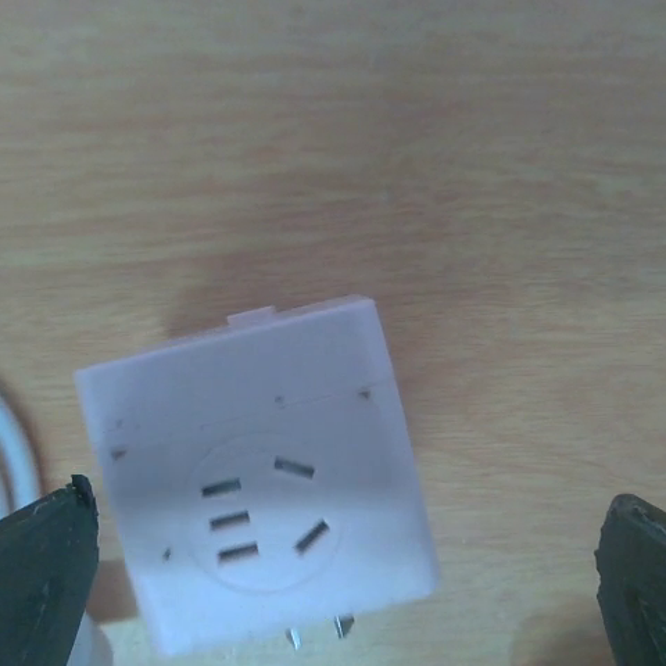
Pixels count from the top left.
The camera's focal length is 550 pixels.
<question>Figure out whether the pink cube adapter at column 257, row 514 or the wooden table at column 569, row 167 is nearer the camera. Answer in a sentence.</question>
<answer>For the wooden table at column 569, row 167 versus the pink cube adapter at column 257, row 514, closer to the camera is the pink cube adapter.</answer>
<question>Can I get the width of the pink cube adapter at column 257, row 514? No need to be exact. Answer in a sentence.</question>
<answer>To grasp the pink cube adapter at column 257, row 514, the gripper must open about 6cm.</answer>
